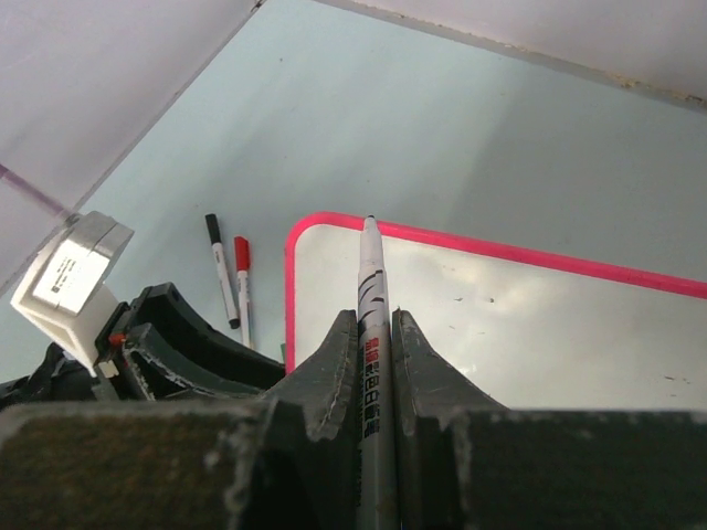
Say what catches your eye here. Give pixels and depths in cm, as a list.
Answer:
- white marker (370, 276): 14.1 cm
- black-capped pen (223, 276): 50.4 cm

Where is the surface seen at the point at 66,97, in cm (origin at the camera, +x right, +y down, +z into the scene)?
(-34.7, -20.3, 59.2)

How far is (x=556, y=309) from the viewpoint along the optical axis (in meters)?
0.222

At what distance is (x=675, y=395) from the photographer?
214mm

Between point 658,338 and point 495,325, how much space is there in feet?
0.241

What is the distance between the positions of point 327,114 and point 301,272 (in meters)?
0.362

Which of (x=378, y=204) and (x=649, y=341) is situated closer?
(x=649, y=341)

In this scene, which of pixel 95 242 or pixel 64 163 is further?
pixel 64 163

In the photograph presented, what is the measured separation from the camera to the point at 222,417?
0.112 ft

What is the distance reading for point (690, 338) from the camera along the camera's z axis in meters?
0.202

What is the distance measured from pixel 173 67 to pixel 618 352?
26.89 inches

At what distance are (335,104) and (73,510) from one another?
0.588 m

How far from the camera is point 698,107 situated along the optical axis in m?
0.470

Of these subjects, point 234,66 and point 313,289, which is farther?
point 234,66

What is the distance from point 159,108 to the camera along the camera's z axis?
26.02 inches

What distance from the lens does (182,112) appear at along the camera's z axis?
0.633m

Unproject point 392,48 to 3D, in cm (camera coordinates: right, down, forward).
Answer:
(5.1, -27.5, 59.9)

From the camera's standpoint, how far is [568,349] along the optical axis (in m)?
0.227
